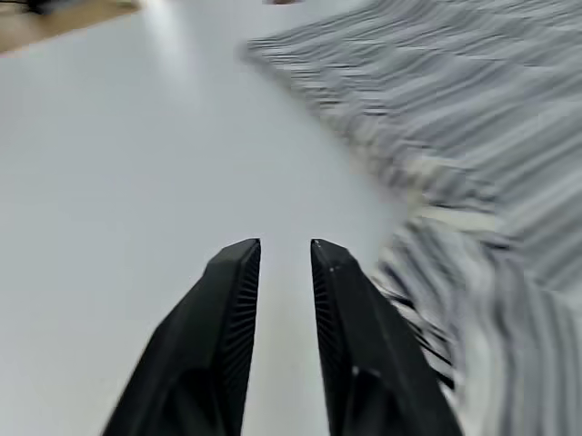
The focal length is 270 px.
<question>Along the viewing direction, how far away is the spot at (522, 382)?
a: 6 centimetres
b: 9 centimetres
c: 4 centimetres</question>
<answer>b</answer>
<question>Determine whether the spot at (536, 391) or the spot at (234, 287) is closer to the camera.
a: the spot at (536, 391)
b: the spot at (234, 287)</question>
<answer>b</answer>
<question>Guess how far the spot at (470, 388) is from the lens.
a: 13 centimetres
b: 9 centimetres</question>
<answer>b</answer>
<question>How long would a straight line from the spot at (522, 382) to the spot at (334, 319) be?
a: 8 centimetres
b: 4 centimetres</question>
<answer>a</answer>
